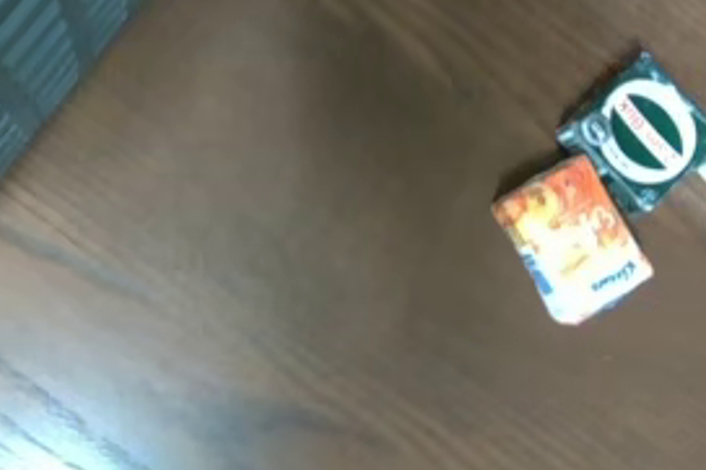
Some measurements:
[request] In a top-to-bottom list of what's in the photo, would the packet at pixel (642, 131) be placed after the package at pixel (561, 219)?
(1) yes
(2) no
[reply] 2
[request] To centre the package in the shot, which way should the camera pan, left or right?
(1) right
(2) left
[reply] 1
